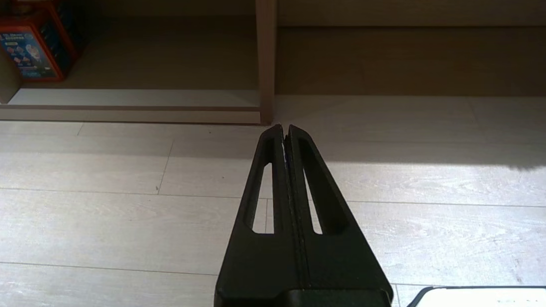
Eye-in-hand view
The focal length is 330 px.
point column 416, row 87 camera distance (centimetres):
108
point column 448, row 175 z distance from camera (centimetres):
87
depth excess of point column 513, row 29 over point column 21, row 214 (centimetres):
45
point column 472, row 151 distance from lens (centimetres):
92
